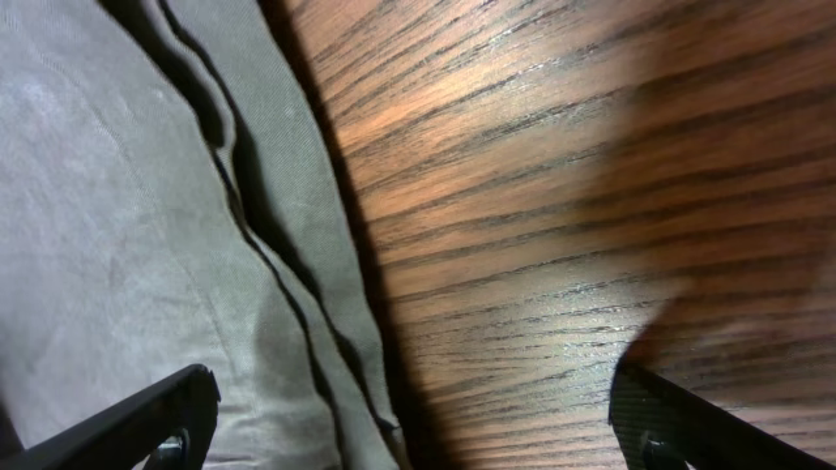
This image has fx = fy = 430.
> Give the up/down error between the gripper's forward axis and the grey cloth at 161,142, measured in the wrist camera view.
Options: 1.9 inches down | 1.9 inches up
1.9 inches up
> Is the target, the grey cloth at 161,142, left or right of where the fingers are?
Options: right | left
left
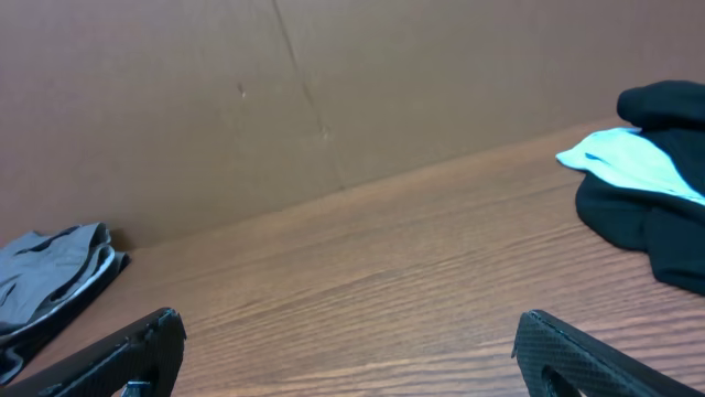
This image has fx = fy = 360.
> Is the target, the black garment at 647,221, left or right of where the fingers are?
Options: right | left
right
